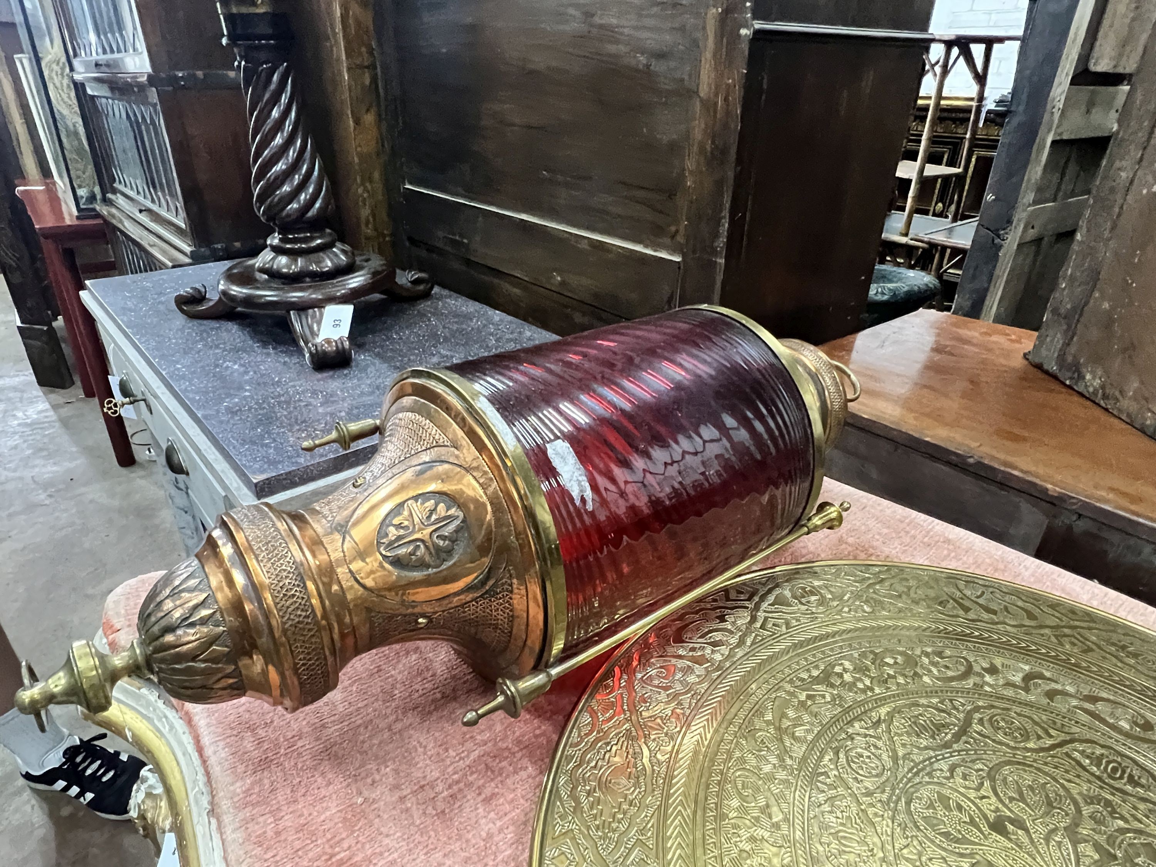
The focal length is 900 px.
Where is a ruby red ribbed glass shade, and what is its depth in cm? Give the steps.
Location: (654, 454)
Opposite edges: (450, 368), (810, 486)
Apparent size = √((810 − 450)² + (486 − 368)²) = 379 px
Actual size ≈ 29.4 cm
Depth = focal length × actual size ÷ apparent size = 900 × 29.4 ÷ 379 = 69.8 cm
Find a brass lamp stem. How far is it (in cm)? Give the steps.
Location: (545, 677)
Opposite edges: (461, 723), (850, 504)
Apparent size = √((850 − 461)² + (723 − 504)²) = 446 px
Actual size ≈ 32.1 cm
Depth = focal length × actual size ÷ apparent size = 900 × 32.1 ÷ 446 = 64.8 cm
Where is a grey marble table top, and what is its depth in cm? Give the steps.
Location: (279, 377)
Opposite edges: (133, 346), (549, 339)
Apparent size = √((549 − 133)² + (346 − 339)²) = 416 px
Actual size ≈ 54.4 cm
Depth = focal length × actual size ÷ apparent size = 900 × 54.4 ÷ 416 = 117.7 cm
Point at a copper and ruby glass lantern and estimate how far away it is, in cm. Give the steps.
Location: (503, 516)
Opposite edges: (17, 701), (850, 377)
Apparent size = √((850 − 17)² + (701 − 377)²) = 894 px
Actual size ≈ 63.1 cm
Depth = focal length × actual size ÷ apparent size = 900 × 63.1 ÷ 894 = 63.5 cm
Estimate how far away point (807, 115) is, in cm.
104.8
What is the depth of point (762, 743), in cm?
63.7
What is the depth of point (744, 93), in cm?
95.6
